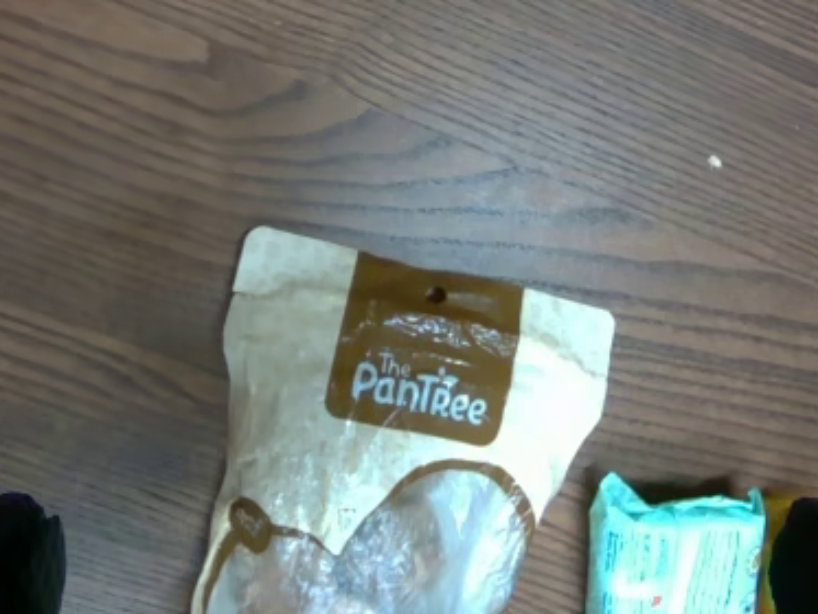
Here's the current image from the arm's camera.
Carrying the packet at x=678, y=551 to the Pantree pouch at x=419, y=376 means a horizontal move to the left in the frame.
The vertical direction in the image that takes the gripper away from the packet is up.
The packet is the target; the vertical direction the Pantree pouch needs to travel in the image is down.
